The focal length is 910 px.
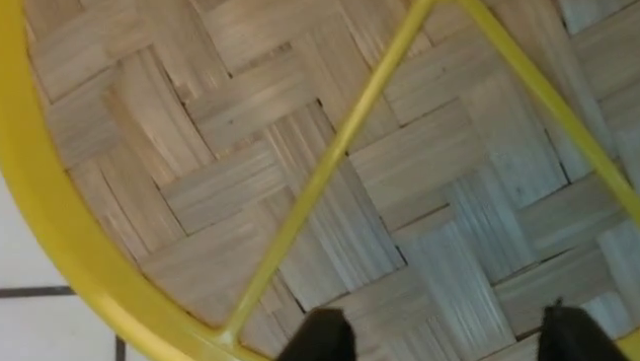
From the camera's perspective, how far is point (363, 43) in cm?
20.0

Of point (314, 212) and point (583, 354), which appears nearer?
point (583, 354)

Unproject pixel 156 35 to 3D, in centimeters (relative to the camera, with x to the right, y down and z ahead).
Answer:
(-3.6, -3.2, 21.0)

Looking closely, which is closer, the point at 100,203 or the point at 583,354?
the point at 583,354

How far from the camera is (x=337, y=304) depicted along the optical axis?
0.210 metres

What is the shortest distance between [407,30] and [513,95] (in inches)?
1.09

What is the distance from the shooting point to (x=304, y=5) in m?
0.202

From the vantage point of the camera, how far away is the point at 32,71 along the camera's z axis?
218 millimetres

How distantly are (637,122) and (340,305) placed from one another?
80 millimetres

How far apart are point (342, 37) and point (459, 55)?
0.085 ft

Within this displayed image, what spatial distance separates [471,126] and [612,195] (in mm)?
37

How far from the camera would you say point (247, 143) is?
0.207 metres

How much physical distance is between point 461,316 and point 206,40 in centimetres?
8.5

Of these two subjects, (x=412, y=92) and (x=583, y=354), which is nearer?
(x=583, y=354)

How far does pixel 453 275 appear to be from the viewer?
207 millimetres

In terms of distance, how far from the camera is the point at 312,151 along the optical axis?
0.204 m

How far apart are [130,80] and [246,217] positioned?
4.0cm

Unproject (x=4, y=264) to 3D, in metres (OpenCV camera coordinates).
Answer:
(-0.076, 0.020, 0.235)

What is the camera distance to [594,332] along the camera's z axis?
0.105m

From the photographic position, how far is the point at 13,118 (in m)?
0.219

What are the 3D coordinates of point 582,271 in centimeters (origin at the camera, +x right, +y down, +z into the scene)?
(6.1, 2.1, 20.8)
